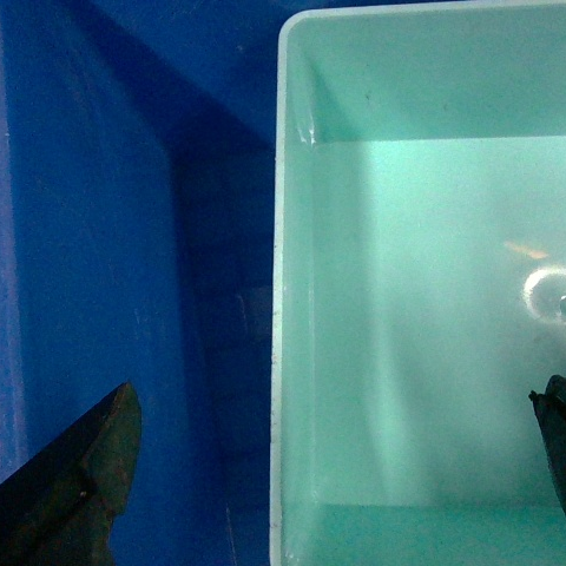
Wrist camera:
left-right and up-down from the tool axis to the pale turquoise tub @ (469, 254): Right 8.9 centimetres, down 4.8 centimetres.
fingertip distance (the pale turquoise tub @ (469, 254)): 19.8 centimetres.
